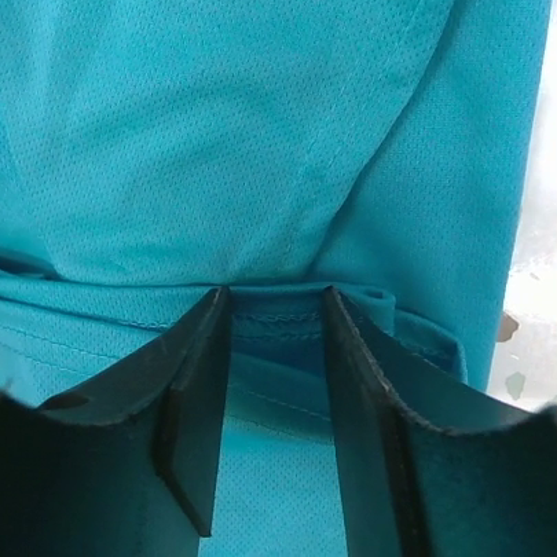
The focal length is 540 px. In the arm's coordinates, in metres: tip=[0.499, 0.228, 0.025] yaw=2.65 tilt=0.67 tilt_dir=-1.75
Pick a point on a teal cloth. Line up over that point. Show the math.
Teal cloth: pixel (124, 106)
Going straight down, the gripper lands at: (275, 300)
Gap right in the image ≈ -0.037 m
Gap up in the image ≈ 0.052 m
Image right, in the arm's axes = (cos(yaw), sin(yaw)) = (cos(2.65), sin(2.65)) = (-0.882, 0.472)
Image up, in the arm's axes = (-sin(yaw), cos(yaw)) = (-0.472, -0.882)
Move = gap right × image right + gap up × image up = -0.037 × (-0.882, 0.472) + 0.052 × (-0.472, -0.882) = (0.008, -0.063) m
Target = tip + move = (0.499, 0.228) + (0.008, -0.063) = (0.507, 0.165) m
Length of the move = √(0.008² + (-0.063)²) = 0.064 m
Lined up before the move (within 0.02 m)? 0.064 ≥ 0.02, so no
